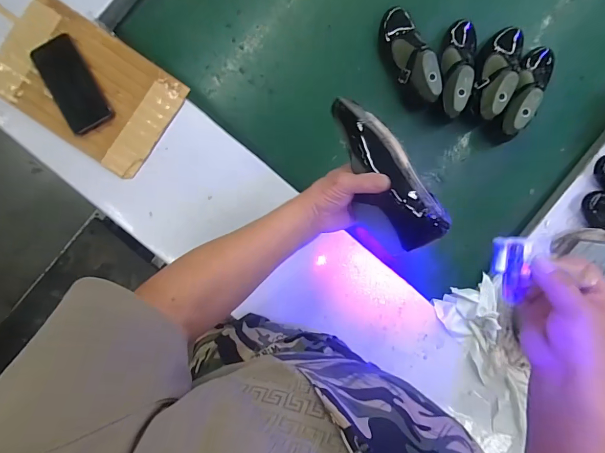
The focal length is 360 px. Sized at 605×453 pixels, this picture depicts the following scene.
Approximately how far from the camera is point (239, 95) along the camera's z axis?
682mm

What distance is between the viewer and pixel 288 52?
2.292 feet

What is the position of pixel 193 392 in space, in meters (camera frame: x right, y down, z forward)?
(-0.071, 0.108, 0.230)

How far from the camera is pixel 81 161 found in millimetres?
601

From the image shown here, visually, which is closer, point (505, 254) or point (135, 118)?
point (505, 254)

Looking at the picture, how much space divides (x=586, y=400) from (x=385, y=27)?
643mm

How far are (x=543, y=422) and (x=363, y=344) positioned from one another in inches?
12.78

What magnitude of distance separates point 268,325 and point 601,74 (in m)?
0.829

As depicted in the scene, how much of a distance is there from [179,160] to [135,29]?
0.264 metres

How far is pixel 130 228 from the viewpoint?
0.622m

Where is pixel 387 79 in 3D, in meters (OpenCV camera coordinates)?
(0.166, -0.293, 0.728)

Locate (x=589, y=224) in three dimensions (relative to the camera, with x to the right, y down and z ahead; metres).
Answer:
(0.522, -0.003, 0.696)

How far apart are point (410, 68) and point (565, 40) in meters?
0.331

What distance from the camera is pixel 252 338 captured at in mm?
533

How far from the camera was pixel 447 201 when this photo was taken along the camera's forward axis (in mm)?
732

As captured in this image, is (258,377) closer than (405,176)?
Yes

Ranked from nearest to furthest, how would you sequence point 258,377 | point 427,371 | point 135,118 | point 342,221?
point 258,377 < point 342,221 < point 135,118 < point 427,371

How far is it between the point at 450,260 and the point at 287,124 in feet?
1.366

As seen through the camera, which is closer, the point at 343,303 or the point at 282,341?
the point at 282,341

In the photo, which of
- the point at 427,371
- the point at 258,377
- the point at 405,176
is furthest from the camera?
the point at 427,371

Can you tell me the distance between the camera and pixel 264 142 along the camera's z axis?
2.298 feet

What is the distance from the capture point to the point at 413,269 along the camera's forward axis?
28.44 inches

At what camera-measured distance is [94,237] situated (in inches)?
42.85
